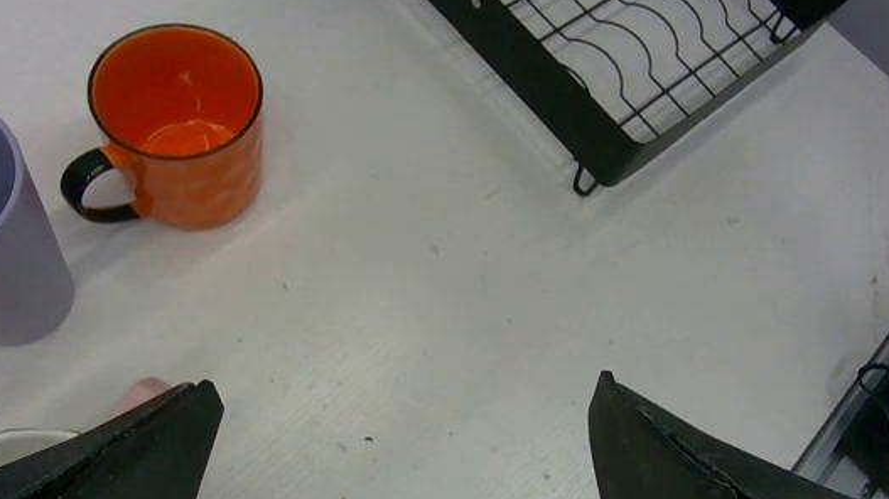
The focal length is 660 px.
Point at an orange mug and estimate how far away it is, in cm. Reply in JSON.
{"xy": [174, 88], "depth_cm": 38.7}
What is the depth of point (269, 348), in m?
0.39
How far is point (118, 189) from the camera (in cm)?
40.4
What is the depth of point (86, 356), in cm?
36.6
